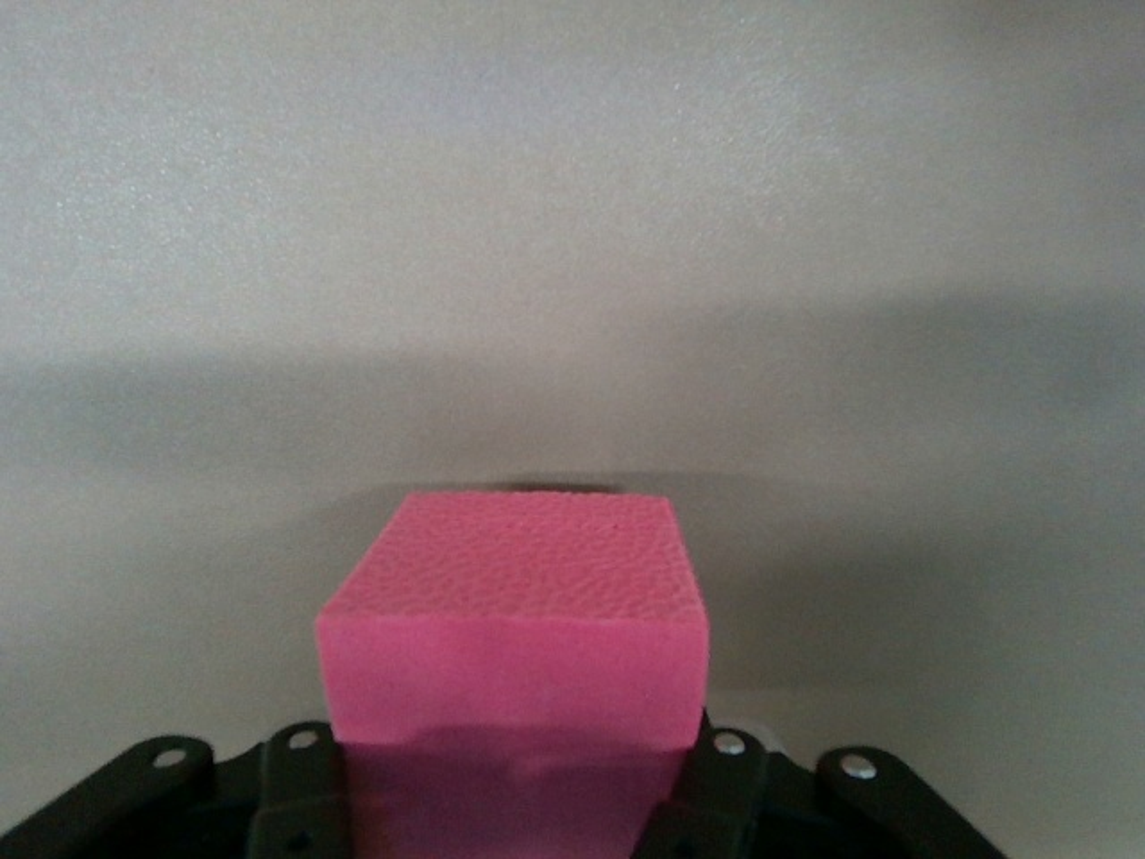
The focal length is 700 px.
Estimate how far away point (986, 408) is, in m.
0.187
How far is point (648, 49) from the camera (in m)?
0.162
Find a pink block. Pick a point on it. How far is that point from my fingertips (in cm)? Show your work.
Where the fingertips would meet: pixel (534, 699), depth ≈ 16.4 cm
Pink block: pixel (514, 639), depth ≈ 10.4 cm
Forward = object depth - fingertip depth = 10.4 - 16.4 = -6.0 cm
Right of the fingertips ≈ 0.1 cm
Down from the fingertips ≈ -3.2 cm
Straight-line distance = √(forward² + right² + down²) = √((-6.0)² + 0.1² + (-3.2)²) = 6.8 cm
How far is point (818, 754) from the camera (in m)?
0.213
